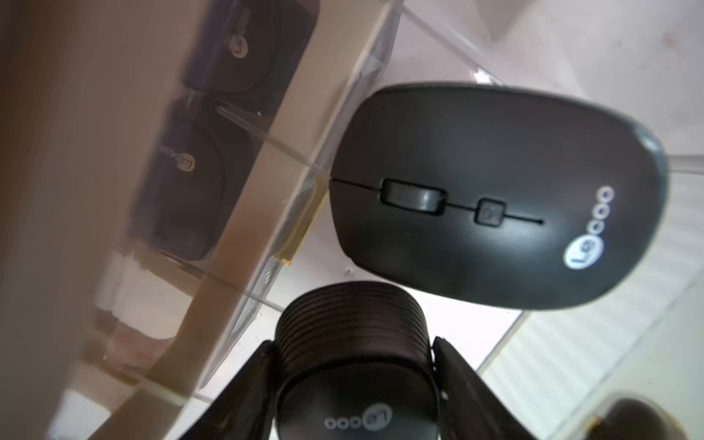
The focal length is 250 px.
What left/right and up/down correction puts the black mouse dead ahead of the jaws?
A. left 38 millimeters; up 64 millimeters
B. right 38 millimeters; up 64 millimeters
C. right 38 millimeters; down 64 millimeters
D. left 38 millimeters; down 64 millimeters
B.
Looking at this photo, what's the depth of the black mouse?
A. 28 millimeters
B. 64 millimeters
C. 19 millimeters
D. 43 millimeters
B.
